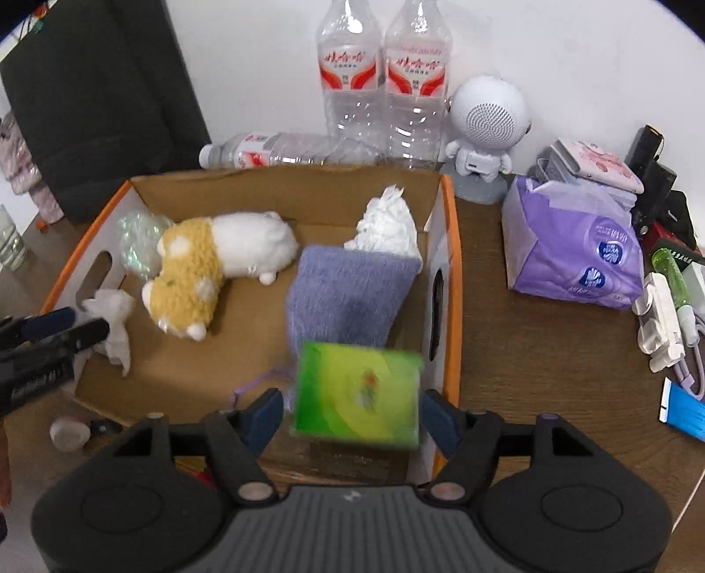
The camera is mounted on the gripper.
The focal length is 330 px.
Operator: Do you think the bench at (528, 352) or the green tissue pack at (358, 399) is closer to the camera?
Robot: green tissue pack
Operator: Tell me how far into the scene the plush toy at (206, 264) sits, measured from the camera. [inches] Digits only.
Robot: 9.3
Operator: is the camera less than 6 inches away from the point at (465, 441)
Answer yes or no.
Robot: yes
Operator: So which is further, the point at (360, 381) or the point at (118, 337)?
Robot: point at (118, 337)
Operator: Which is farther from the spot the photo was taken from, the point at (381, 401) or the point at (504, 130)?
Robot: point at (504, 130)
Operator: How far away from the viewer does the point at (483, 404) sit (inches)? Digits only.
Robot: 8.5
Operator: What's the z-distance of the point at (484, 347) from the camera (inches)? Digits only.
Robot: 9.4
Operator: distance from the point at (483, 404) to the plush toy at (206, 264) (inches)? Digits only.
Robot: 9.1
